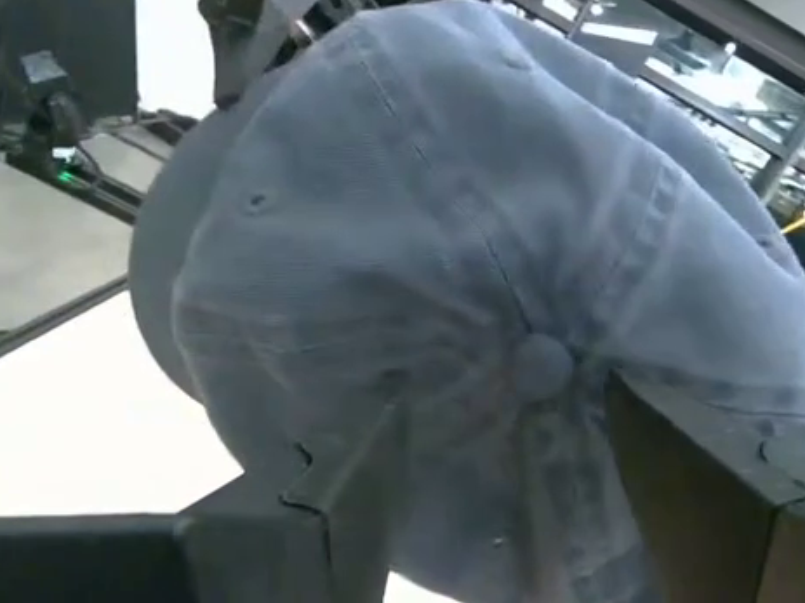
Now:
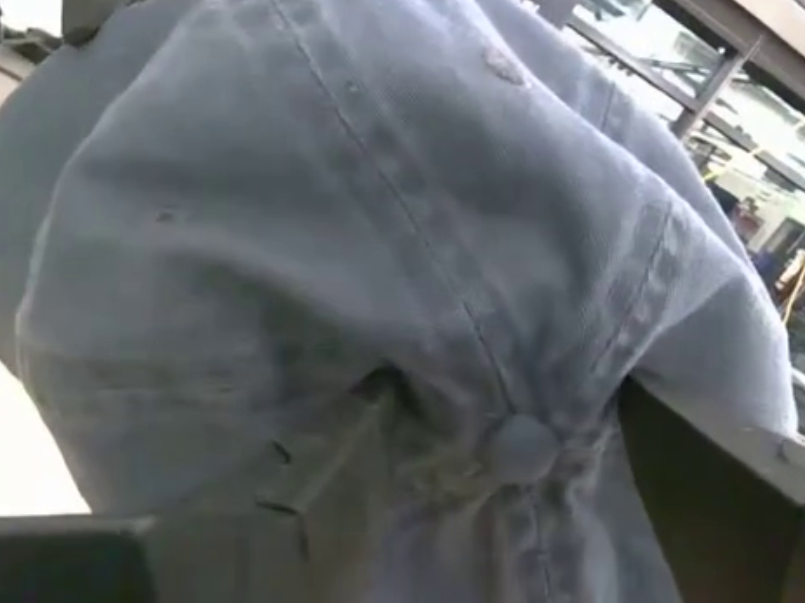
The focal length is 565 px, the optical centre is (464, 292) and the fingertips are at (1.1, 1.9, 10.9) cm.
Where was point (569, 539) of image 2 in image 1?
[591, 457]
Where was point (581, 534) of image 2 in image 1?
[599, 456]
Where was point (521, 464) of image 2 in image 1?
[542, 379]
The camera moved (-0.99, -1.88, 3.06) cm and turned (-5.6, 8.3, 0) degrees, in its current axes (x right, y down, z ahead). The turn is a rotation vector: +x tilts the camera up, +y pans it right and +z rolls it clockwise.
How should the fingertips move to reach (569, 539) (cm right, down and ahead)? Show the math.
Same point in image 1: (591, 457)
Lens distortion: small
With the camera's turn undone = (591, 457) rotated by (5.6, -8.3, 0) degrees = (505, 396)
Disparity in y = 396 - 539 = -143 px
Pixels from centre = 396 - 292 = 104 px
Depth = (focal length * move down - pixels from centre * move ahead) / disparity = (565 * (-1.88) - 104 * 3.06) / (-143) = (-1062.2 - 318.24) / (-143) = -1380.44 / (-143) = 9.7 cm
Right of the camera = (x - centre x) * depth / focal length = (569 - 464) * 9.7 / 565 = 1.8 cm
Down from the camera = (y - centre y) * depth / focal length = (539 - 292) * 9.7 / 565 = 4.2 cm
Offset = (right, down, depth) - fingertips = (1.8, 4.2, 9.7) - (1.1, 1.9, 10.9) = (0.7, 2.3, -1.2) cm
Between the fingers? maybe
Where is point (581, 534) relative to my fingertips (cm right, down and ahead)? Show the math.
Same point in image 1: (599, 456)
Lens distortion: small
With the camera's turn undone = (599, 456) rotated by (5.6, -8.3, 0) degrees = (513, 394)
Disparity in y = 394 - 534 = -140 px
Pixels from centre = 394 - 292 = 102 px
Depth = (focal length * move down - pixels from centre * move ahead) / disparity = (565 * (-1.88) - 102 * 3.06) / (-140) = (-1062.2 - 312.12) / (-140) = -1374.32 / (-140) = 9.8 cm
Right of the camera = (x - centre x) * depth / focal length = (581 - 464) * 9.8 / 565 = 2.0 cm
Down from the camera = (y - centre y) * depth / focal length = (534 - 292) * 9.8 / 565 = 4.2 cm
Offset = (right, down, depth) - fingertips = (2.0, 4.2, 9.8) - (1.1, 1.9, 10.9) = (0.9, 2.3, -1.1) cm
Between the fingers? no
